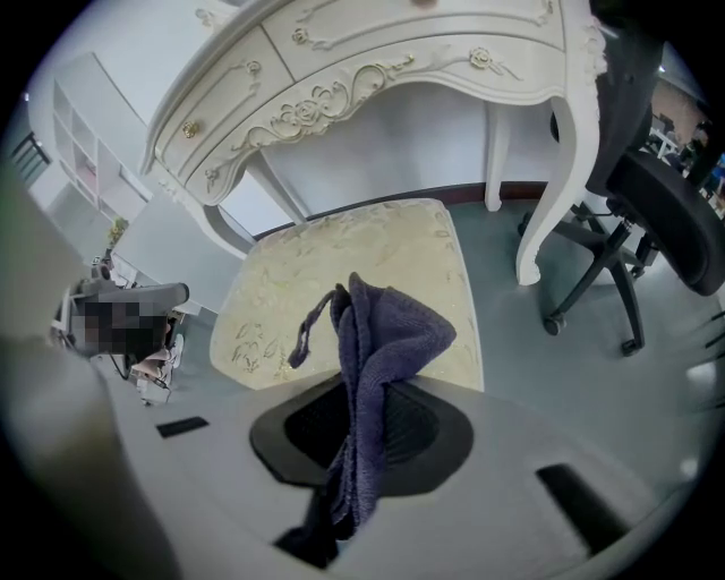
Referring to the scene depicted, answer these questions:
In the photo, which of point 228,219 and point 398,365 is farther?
point 228,219

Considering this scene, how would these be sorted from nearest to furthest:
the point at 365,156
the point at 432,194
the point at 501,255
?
the point at 501,255 → the point at 365,156 → the point at 432,194

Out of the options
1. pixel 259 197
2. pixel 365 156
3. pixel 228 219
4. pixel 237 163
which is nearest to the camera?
pixel 237 163

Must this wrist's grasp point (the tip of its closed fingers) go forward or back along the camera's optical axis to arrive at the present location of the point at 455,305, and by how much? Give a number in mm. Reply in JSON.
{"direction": "forward", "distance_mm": 22}

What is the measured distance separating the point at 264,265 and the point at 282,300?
89 millimetres

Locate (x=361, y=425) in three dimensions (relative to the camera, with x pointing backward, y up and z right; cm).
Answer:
(-8.3, -8.3, -0.2)

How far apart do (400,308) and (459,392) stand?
0.054 meters

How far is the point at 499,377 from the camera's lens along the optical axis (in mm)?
379

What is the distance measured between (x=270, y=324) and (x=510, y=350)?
60.8 centimetres

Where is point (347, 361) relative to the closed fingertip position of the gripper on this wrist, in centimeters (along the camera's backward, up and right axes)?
(1.8, 1.0, -0.3)

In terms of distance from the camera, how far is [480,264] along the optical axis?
56.7 centimetres

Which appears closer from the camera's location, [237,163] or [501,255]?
[237,163]

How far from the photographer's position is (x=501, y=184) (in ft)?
1.918

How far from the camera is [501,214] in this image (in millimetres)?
620

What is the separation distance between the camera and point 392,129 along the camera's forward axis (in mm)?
506

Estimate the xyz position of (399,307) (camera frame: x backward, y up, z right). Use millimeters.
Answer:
(-100, -14, 21)

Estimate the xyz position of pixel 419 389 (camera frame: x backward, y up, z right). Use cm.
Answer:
(-6.9, -4.9, 2.5)

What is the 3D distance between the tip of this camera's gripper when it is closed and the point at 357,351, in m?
0.019

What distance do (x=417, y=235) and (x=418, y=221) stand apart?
0.021 m

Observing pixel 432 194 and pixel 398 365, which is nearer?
pixel 398 365

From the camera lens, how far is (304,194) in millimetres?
795

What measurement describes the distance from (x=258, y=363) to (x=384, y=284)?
15.4cm

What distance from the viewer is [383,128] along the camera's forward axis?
50.6 centimetres

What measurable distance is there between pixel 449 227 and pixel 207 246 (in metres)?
1.209

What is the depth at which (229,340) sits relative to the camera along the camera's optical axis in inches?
7.23

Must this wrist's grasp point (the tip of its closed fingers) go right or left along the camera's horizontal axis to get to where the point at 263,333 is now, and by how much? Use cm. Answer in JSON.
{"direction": "left", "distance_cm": 10.6}

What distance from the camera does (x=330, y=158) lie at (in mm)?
627
